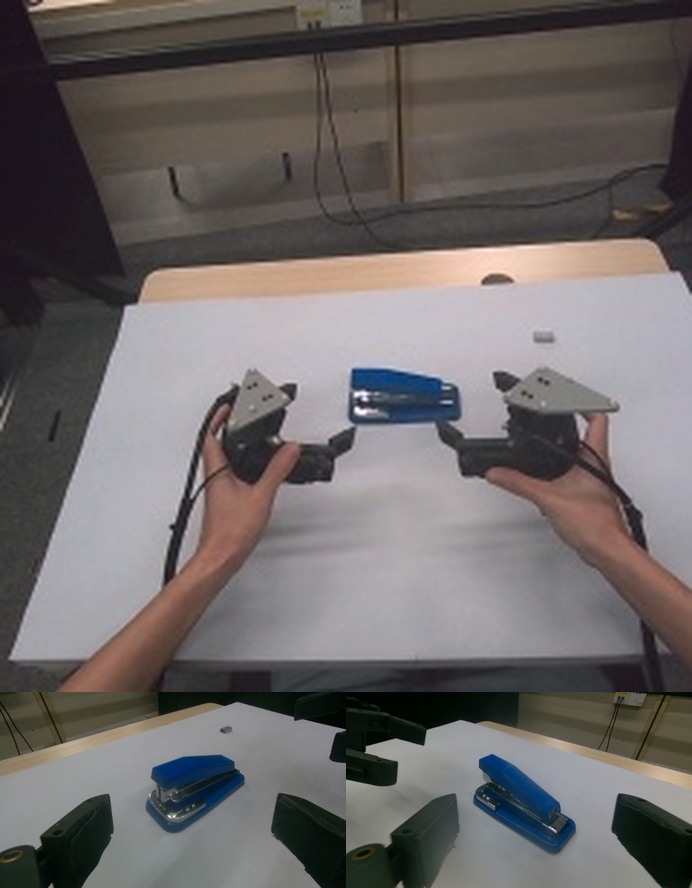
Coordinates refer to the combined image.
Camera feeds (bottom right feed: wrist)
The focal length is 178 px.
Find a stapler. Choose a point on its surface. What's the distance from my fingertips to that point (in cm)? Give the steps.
Where the fingertips would meet: pixel (532, 803), depth ≈ 11.2 cm
Stapler: pixel (521, 802), depth ≈ 19.5 cm
Forward = object depth - fingertip depth = 19.5 - 11.2 = 8.3 cm
Right of the fingertips ≈ -0.5 cm
Down from the fingertips ≈ 0.5 cm
Distance = sqrt(forward^2 + right^2 + down^2) = sqrt(8.3^2 + (-0.5)^2 + 0.5^2) = 8.3 cm
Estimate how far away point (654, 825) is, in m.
0.068
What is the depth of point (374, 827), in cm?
20.8
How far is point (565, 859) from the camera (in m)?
0.174
